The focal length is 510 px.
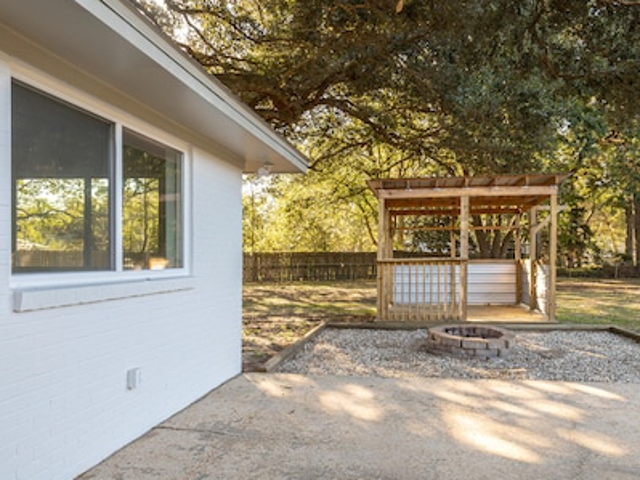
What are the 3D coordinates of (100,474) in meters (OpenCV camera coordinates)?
(-1.27, 1.35, 2.80)

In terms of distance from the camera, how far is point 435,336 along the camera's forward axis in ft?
22.2

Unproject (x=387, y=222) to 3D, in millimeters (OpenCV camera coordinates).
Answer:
(1341, -333, 10289)

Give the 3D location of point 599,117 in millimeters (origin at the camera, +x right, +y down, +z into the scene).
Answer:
(6277, -2714, 11873)

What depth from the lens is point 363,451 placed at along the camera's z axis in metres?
3.19

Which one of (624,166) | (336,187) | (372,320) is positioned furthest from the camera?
(336,187)

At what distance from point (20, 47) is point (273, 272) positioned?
722 inches

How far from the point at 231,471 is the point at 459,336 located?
4721mm

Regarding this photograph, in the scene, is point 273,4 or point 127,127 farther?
point 273,4

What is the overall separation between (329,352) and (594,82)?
4.30m

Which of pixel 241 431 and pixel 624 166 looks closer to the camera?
pixel 241 431

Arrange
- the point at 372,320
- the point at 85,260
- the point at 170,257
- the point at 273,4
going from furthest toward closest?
1. the point at 372,320
2. the point at 273,4
3. the point at 170,257
4. the point at 85,260

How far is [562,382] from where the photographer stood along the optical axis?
16.6 feet

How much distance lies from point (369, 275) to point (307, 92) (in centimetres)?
1470

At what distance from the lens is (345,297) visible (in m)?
14.6

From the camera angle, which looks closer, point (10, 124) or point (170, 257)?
point (10, 124)

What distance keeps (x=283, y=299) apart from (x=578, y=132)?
8529mm

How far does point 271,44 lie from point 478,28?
3.26m

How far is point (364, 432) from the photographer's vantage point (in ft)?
11.7

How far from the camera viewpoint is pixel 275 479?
2.76m

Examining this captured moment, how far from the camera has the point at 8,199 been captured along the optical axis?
244cm

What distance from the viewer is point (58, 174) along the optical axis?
9.44 ft

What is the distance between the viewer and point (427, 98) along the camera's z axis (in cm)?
800
